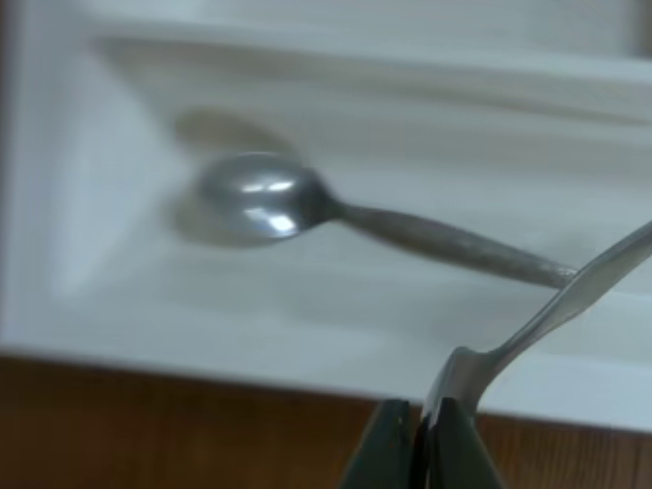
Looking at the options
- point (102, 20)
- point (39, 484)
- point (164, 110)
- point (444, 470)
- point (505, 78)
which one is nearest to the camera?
point (444, 470)

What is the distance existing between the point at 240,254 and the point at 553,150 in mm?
108

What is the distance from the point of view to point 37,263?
0.193 meters

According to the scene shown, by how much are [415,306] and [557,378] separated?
4.9 centimetres

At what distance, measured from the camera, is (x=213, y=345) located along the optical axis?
184 mm

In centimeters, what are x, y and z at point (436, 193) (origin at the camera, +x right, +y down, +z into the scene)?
(3.8, -1.7, 21.0)

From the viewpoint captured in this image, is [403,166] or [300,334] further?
[403,166]

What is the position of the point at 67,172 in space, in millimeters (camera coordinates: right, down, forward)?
(-71, -20, 187)

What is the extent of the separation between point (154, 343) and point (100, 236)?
34 millimetres

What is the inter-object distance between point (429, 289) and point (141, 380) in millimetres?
114

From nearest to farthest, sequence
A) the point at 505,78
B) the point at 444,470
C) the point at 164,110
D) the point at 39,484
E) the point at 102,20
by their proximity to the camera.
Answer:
the point at 444,470 < the point at 505,78 < the point at 102,20 < the point at 164,110 < the point at 39,484

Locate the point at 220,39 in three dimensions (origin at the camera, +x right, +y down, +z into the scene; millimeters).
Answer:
(-28, -55, 173)

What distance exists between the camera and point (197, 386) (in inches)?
9.49

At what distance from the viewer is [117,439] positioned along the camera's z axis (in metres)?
0.251

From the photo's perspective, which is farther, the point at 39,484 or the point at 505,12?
the point at 39,484

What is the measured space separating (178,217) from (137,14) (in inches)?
2.60

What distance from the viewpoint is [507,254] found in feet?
0.677

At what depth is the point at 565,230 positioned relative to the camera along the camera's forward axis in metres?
0.202

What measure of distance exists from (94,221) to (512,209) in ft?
0.419

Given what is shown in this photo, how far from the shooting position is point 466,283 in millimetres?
204

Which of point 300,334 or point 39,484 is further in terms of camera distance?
point 39,484

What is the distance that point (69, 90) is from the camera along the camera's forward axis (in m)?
0.185

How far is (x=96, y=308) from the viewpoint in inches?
7.55
